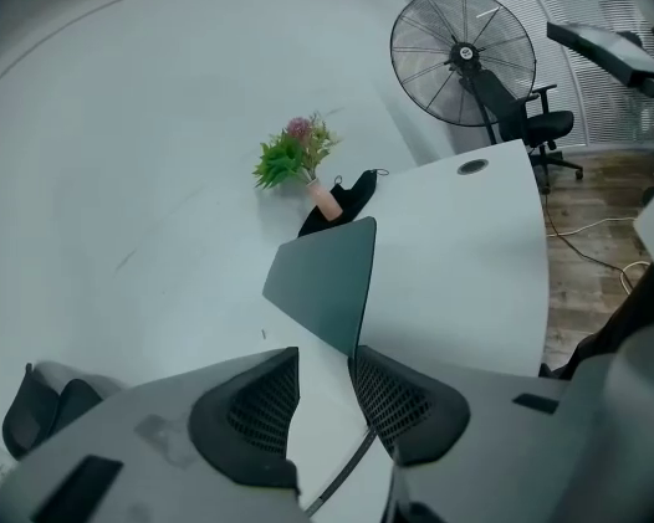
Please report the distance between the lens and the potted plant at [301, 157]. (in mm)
467 mm.

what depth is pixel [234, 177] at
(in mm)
478 mm.

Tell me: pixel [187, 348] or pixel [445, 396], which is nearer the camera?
Pixel [445, 396].

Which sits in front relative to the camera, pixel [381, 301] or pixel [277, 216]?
Pixel [381, 301].

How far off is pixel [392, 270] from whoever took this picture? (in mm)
246 mm.

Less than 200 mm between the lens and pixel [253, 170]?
No.

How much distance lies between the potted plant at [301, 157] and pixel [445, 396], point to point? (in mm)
544 mm.

